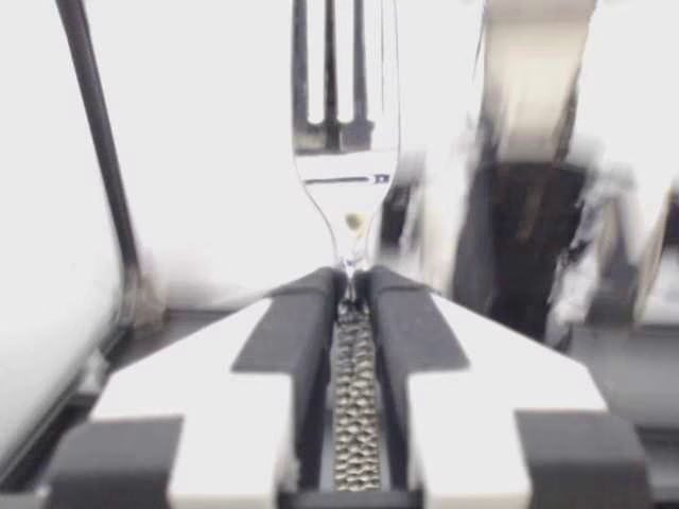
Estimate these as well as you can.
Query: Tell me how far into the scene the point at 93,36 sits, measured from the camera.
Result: The camera sees the point at 93,36 at a depth of 0.711 m.
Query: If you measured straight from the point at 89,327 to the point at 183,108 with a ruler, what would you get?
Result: The Euclidean distance from the point at 89,327 to the point at 183,108 measures 0.267 m.
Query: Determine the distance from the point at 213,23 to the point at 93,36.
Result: The direct distance between the point at 213,23 and the point at 93,36 works out to 0.125 m.
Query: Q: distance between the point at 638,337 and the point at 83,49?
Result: The distance from the point at 638,337 to the point at 83,49 is 0.661 m.
